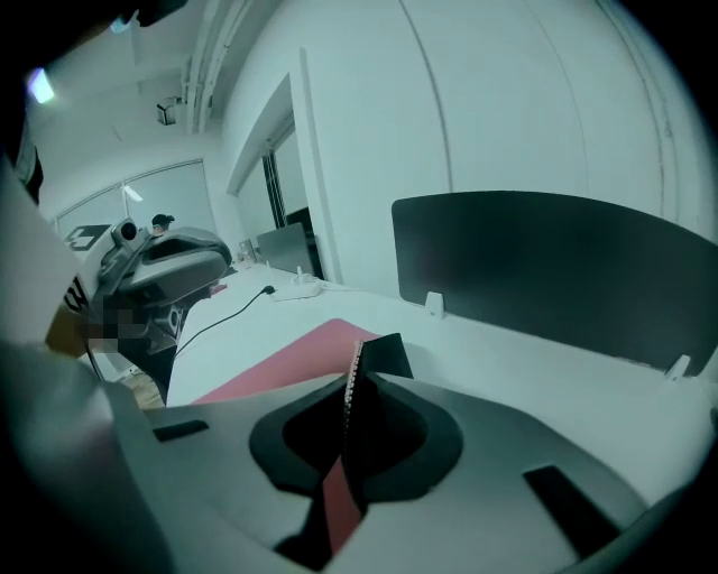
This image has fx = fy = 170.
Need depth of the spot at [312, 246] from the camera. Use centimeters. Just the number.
75.4
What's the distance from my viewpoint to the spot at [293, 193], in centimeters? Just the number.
108.2
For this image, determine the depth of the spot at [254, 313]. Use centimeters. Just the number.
52.6
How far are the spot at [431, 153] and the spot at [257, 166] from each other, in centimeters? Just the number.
165.6
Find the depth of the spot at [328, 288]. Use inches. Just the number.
24.4
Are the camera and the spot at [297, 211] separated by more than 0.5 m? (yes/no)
Yes.
